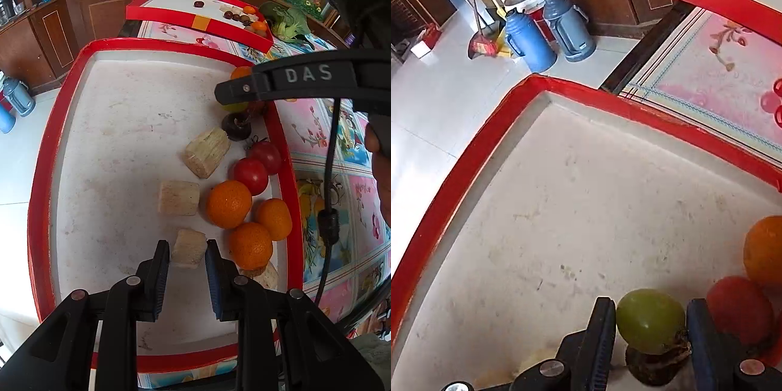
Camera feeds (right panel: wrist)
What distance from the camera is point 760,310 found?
0.113 m

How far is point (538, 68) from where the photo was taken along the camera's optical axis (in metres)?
1.552

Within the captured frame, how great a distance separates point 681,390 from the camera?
0.424ft

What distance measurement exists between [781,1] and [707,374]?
11.42 inches

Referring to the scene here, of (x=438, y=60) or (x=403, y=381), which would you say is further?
(x=438, y=60)

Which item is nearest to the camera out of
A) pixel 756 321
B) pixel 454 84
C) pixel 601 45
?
pixel 756 321

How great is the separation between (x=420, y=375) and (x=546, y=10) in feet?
4.752

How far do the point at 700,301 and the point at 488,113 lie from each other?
1.667m

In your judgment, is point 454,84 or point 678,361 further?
point 454,84

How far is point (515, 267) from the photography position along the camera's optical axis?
186mm

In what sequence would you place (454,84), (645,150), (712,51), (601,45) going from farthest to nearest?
(454,84), (601,45), (712,51), (645,150)

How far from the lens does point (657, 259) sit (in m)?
0.159

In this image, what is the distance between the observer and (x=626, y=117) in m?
0.181

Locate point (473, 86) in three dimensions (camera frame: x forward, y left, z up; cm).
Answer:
(181.1, 70.9, 66.9)

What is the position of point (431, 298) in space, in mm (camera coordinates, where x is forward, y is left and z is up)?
(202, 113, -69)

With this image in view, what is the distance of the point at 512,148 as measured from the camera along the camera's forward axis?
0.221 metres

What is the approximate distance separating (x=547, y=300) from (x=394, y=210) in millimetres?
1873

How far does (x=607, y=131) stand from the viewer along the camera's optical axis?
0.199 meters

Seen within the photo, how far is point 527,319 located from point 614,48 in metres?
1.499

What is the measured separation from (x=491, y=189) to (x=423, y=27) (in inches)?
145.70

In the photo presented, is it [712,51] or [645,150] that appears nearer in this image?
[645,150]

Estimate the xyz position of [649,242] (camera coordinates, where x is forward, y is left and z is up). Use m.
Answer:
(0.164, -0.033, -0.025)

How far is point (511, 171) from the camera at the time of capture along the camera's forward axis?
21.5 centimetres
